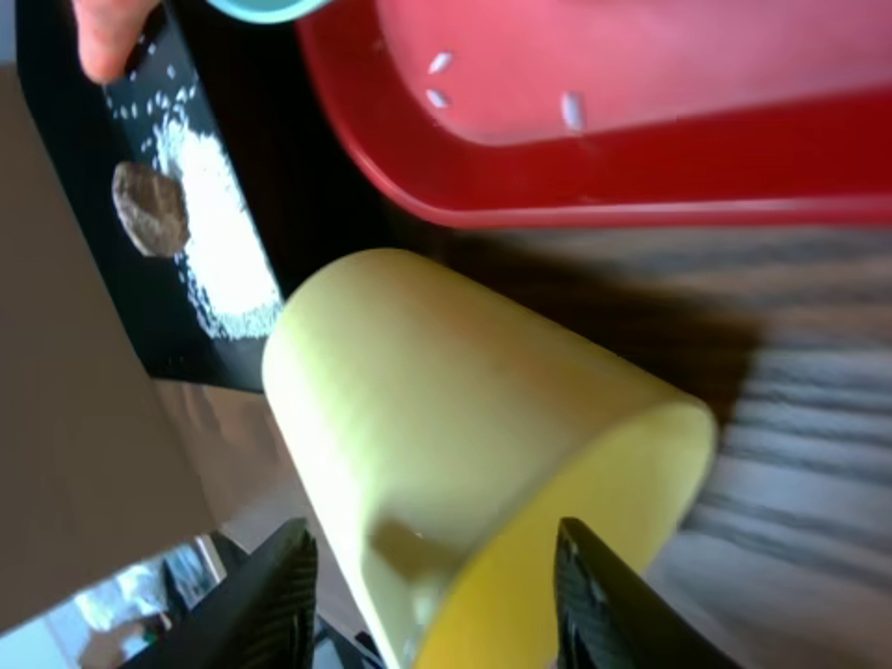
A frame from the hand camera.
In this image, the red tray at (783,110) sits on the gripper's right.
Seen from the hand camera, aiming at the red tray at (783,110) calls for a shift up.
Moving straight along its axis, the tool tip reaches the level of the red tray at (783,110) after 2.0 cm.
